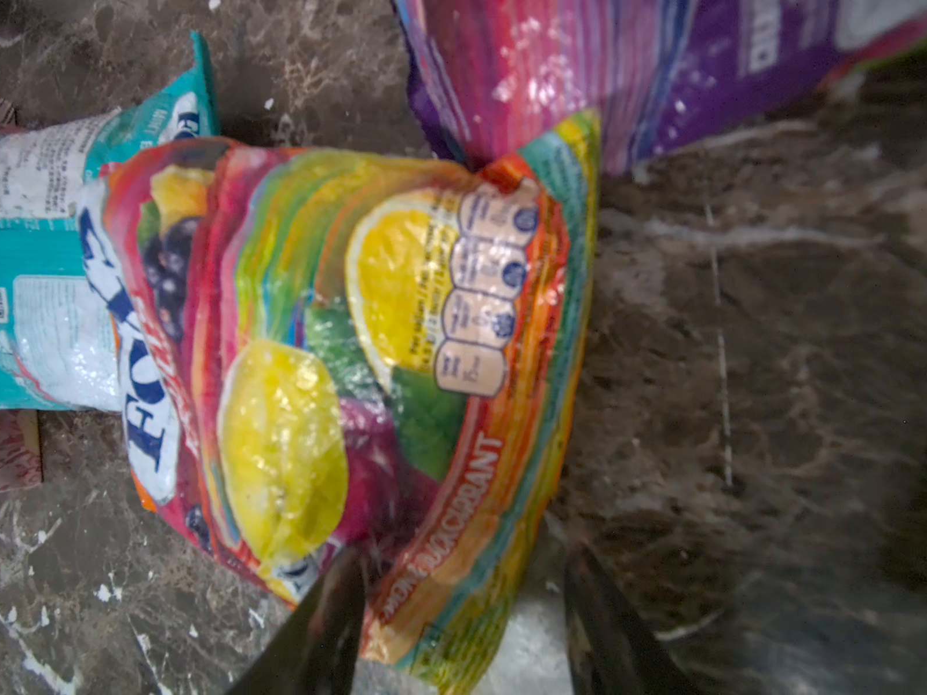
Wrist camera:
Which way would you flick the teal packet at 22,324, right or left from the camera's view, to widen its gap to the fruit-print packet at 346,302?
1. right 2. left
2. left

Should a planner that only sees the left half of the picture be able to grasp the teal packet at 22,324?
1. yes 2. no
1. yes

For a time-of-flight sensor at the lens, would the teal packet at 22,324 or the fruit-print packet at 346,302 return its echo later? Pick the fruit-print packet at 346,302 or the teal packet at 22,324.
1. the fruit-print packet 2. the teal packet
2. the teal packet

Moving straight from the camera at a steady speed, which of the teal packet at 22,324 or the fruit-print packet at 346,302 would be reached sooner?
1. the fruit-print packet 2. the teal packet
1. the fruit-print packet

